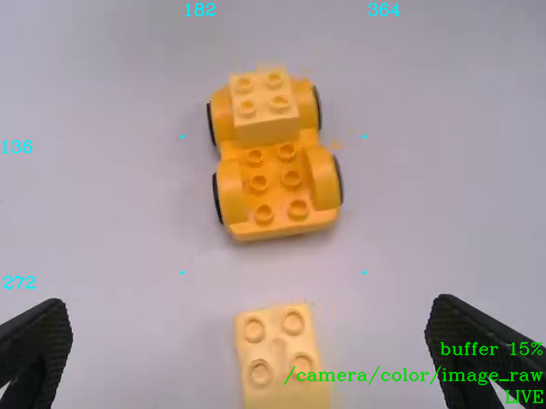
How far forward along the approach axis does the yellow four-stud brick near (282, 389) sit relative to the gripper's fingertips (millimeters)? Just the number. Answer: 20
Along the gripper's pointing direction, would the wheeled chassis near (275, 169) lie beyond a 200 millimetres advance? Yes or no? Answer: No
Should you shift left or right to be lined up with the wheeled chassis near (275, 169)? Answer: right
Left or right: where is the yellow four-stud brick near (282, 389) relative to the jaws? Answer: right
